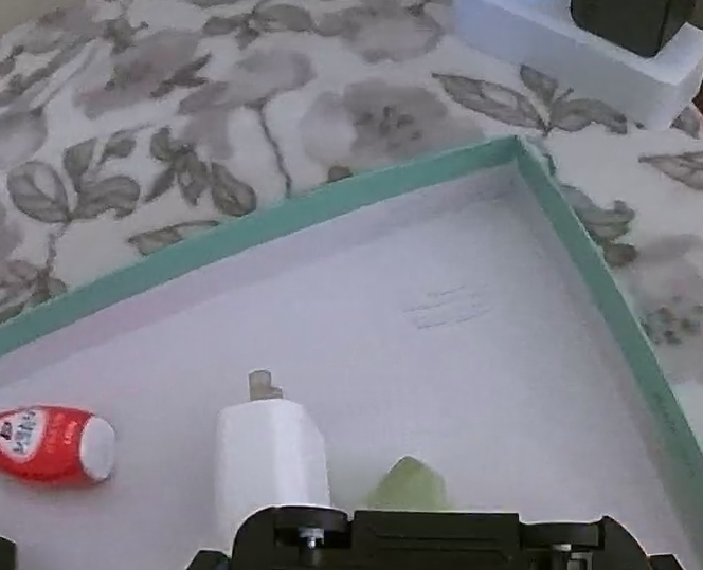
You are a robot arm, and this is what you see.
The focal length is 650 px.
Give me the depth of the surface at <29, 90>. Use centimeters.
35.1 centimeters.
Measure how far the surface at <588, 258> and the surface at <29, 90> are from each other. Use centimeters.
33.2 centimeters.
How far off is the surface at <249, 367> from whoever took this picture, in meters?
0.220 meters.
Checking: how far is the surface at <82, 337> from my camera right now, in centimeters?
23.3 centimeters.
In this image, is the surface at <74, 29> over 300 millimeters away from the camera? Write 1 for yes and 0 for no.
1
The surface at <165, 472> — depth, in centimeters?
20.6 centimeters.
